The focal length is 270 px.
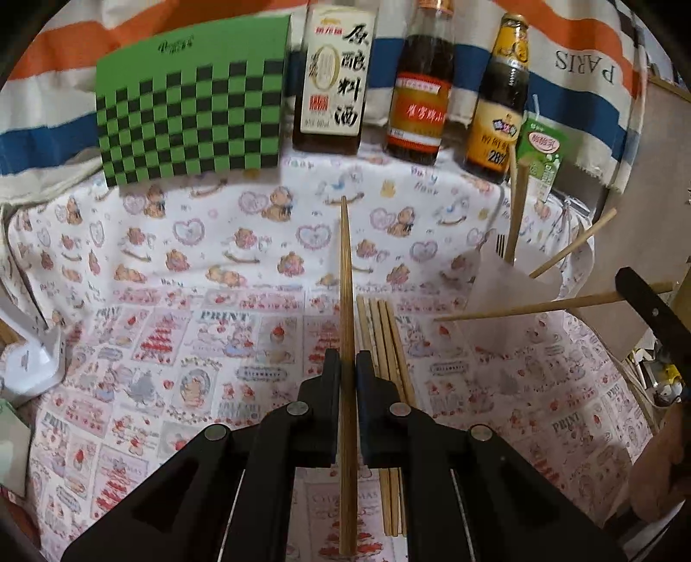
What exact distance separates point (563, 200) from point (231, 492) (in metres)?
0.501

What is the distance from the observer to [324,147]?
240 millimetres

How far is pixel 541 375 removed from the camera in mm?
231

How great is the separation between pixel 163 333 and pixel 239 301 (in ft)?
0.303

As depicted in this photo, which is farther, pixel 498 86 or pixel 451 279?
pixel 451 279

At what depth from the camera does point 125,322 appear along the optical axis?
0.222m

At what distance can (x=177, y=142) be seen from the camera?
16.0 cm

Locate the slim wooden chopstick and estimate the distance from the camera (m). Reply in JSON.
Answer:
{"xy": [347, 277], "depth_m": 0.172}

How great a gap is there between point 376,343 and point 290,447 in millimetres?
191

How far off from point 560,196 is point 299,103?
0.411 m

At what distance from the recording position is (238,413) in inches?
7.03

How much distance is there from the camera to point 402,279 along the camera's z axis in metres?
0.331

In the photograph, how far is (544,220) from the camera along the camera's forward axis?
0.983 feet

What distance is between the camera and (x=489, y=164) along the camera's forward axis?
25.9 cm

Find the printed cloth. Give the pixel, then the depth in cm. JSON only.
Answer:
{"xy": [173, 346], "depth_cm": 21.5}

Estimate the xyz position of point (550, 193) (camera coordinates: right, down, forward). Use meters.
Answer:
(0.328, -0.150, 0.306)

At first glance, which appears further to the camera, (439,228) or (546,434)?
(439,228)

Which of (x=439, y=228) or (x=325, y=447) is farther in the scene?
(x=439, y=228)

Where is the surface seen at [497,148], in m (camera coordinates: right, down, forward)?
(0.181, -0.165, 0.243)
